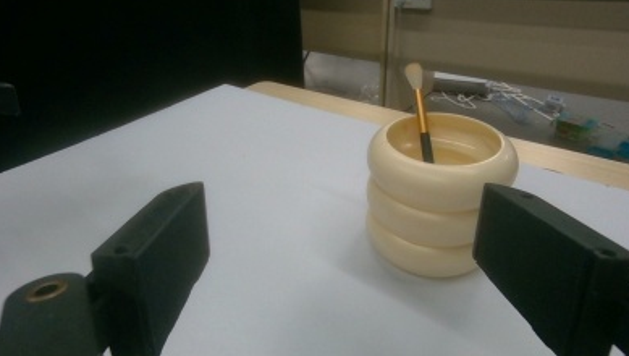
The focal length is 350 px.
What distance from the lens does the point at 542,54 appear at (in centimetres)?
135.9

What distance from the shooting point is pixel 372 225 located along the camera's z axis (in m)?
0.286

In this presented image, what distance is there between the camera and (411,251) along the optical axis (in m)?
0.259

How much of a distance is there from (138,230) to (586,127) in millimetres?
2032

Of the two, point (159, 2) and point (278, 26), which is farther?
point (278, 26)

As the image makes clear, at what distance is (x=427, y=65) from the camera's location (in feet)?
5.285

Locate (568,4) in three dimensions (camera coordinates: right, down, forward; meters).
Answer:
(0.890, -0.610, 1.237)

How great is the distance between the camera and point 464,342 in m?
0.230

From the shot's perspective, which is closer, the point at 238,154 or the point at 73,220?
the point at 73,220

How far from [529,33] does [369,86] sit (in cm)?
101.1

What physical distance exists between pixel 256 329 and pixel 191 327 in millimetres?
47

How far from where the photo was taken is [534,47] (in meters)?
1.358

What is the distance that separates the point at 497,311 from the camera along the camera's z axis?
247 mm

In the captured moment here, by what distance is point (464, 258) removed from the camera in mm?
255

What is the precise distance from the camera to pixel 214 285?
0.911 ft

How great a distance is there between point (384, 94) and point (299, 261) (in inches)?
63.95

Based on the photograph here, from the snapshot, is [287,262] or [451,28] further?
[451,28]

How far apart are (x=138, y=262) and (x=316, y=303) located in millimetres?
214

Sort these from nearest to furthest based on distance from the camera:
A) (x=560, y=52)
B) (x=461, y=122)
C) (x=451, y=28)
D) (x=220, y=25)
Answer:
(x=461, y=122) < (x=220, y=25) < (x=560, y=52) < (x=451, y=28)

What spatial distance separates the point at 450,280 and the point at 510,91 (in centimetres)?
224.5

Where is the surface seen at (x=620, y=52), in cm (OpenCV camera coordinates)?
(106.1, -43.6, 123.1)

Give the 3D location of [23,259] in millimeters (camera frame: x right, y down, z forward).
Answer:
(-263, 74, 311)

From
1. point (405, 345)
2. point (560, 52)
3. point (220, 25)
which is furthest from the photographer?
point (560, 52)
